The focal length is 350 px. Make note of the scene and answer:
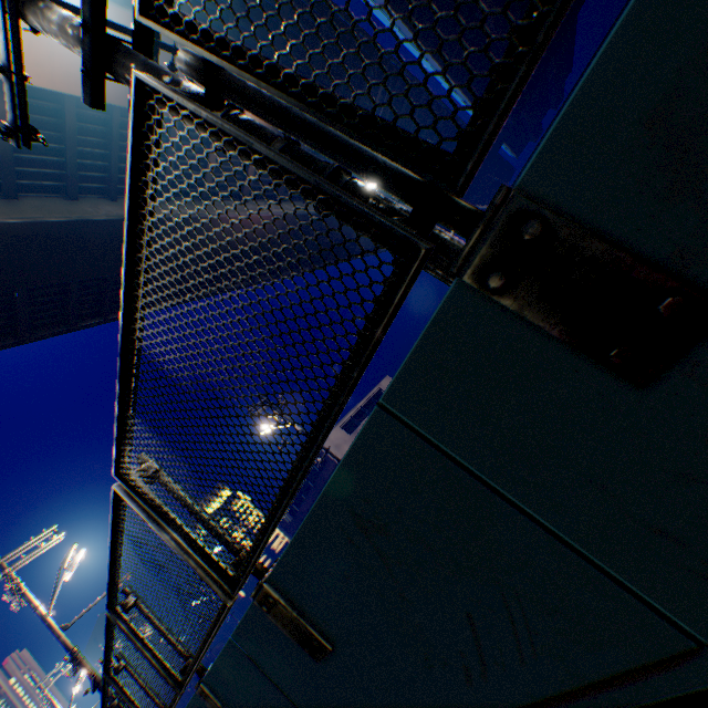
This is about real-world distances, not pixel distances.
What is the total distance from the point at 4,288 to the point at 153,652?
11.5 metres

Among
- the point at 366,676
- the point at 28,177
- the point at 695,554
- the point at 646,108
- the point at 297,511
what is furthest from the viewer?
the point at 297,511

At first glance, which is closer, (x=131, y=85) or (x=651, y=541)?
(x=651, y=541)

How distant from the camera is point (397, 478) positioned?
1.45 meters

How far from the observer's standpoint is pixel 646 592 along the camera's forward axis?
112 cm

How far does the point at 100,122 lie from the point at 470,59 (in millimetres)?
35041

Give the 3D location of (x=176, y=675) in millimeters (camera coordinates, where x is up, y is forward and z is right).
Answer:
(-3190, 3514, -1762)

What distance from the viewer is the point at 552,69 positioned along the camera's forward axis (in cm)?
5481

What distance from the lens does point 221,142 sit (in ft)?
3.81

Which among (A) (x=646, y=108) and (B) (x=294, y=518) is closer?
(A) (x=646, y=108)

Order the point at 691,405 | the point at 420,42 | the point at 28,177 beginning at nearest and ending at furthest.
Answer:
the point at 691,405, the point at 28,177, the point at 420,42

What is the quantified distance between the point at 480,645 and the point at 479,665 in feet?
0.45

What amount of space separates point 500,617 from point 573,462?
0.82 m

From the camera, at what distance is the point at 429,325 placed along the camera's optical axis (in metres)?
1.16

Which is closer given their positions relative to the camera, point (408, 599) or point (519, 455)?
point (519, 455)

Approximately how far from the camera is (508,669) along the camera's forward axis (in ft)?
5.00

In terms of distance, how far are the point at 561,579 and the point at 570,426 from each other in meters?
0.61

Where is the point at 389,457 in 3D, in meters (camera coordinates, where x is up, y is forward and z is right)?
(-0.42, 1.43, 0.15)

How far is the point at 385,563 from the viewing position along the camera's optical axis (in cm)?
167

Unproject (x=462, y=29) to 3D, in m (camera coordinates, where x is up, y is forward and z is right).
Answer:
(0.70, 0.76, 0.23)

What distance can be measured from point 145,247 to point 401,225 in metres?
1.16

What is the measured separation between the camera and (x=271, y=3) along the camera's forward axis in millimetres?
13430

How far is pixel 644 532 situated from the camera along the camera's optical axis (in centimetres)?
106
